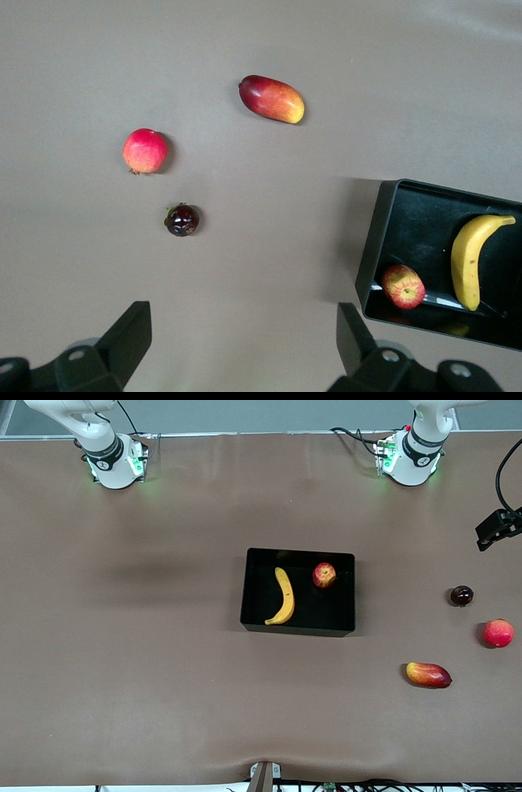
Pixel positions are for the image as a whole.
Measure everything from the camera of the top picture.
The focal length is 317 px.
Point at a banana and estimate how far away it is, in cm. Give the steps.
Location: (473, 259)
Opposite edges: (456, 296), (491, 214)
Apparent span = sqrt((491 - 456)**2 + (296 - 214)**2) = 89 px
True span ~ 16.3 cm
Depth = focal length * true span / apparent span = 317 * 16.3 / 89 = 58.1 cm
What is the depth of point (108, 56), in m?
0.592
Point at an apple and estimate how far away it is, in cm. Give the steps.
Location: (404, 286)
Opposite edges: (389, 299), (417, 274)
Apparent span = sqrt((417 - 389)**2 + (299 - 274)**2) = 38 px
True span ~ 6.6 cm
Depth = focal length * true span / apparent span = 317 * 6.6 / 38 = 55.1 cm
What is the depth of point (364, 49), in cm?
56.6
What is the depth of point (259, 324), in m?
0.649
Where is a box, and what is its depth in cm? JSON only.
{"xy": [382, 237], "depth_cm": 51.7}
